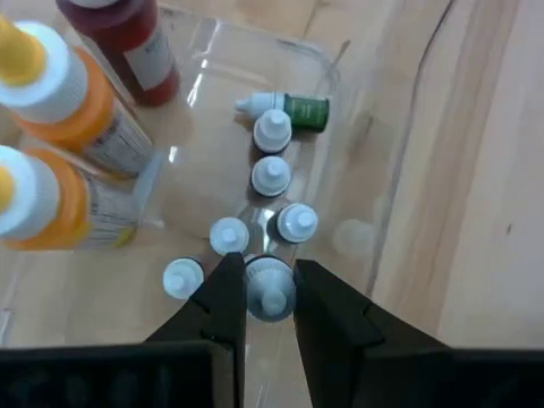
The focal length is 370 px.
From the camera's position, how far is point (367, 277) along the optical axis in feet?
0.661

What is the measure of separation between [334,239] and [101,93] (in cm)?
13.5

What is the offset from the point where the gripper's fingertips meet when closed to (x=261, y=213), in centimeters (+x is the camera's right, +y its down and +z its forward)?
(-0.7, -1.5, 8.9)

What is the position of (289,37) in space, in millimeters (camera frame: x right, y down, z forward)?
(10, -95, 211)

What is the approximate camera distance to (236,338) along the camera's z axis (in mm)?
60

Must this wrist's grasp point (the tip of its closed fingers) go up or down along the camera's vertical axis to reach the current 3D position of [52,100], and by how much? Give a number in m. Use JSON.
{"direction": "up", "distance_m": 0.051}

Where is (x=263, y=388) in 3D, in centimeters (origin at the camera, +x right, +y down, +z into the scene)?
(-0.5, 9.6, 19.0)

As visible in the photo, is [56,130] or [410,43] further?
[410,43]

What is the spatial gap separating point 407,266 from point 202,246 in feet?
0.364

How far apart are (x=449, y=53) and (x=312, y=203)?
0.391ft

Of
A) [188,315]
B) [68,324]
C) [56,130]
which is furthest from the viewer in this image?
[68,324]

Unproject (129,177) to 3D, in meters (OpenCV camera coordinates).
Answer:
(-0.076, -0.014, 0.189)

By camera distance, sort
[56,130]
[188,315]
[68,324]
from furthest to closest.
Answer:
[68,324] → [56,130] → [188,315]

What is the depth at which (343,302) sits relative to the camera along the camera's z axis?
0.077m

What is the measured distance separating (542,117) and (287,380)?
20.5cm

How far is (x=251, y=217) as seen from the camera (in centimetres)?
19.8

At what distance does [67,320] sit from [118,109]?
0.119m

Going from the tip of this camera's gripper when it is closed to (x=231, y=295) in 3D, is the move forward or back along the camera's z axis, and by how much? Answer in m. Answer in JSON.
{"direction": "back", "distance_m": 0.033}

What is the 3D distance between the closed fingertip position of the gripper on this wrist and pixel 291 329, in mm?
96

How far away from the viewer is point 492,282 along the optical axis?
0.682ft

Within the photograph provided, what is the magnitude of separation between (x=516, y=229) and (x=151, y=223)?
200 mm

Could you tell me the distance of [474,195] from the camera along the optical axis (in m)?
0.212

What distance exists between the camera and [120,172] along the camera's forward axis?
0.574 ft

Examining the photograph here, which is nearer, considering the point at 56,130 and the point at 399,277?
the point at 56,130

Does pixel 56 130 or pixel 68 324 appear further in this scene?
pixel 68 324

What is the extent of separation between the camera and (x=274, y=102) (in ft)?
0.600

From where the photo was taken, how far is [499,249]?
8.28 inches
